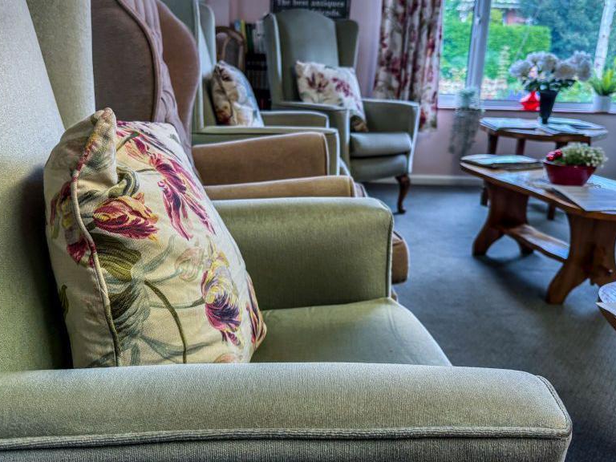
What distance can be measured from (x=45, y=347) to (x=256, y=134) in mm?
1418

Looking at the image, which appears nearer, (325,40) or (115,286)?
(115,286)

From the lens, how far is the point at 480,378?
1.68 feet

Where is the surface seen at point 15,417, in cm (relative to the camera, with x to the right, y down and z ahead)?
(-25, 16, 45)

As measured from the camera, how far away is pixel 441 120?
3.90 m

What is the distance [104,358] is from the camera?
562 mm

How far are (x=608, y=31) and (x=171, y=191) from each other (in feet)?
13.3

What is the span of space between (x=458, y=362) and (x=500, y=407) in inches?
46.8

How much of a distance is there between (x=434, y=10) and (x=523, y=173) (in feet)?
5.68

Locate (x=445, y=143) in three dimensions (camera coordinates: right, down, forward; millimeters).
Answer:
(976, -620, 3930)

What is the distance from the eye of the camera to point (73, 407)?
0.46 metres

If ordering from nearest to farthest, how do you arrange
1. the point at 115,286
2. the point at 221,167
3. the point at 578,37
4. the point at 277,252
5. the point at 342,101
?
the point at 115,286 → the point at 277,252 → the point at 221,167 → the point at 342,101 → the point at 578,37

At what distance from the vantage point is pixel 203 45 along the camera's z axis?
7.39 ft

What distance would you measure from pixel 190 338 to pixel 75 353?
0.41 ft

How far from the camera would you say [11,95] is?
0.66 metres

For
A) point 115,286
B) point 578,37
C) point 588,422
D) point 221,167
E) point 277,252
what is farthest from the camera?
point 578,37

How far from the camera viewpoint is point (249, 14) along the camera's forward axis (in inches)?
144

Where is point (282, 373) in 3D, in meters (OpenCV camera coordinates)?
(-0.02, 0.13, 0.51)

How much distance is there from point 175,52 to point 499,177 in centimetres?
136

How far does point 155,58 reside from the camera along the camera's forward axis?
126cm

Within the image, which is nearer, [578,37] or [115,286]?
[115,286]

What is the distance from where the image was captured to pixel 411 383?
50 cm
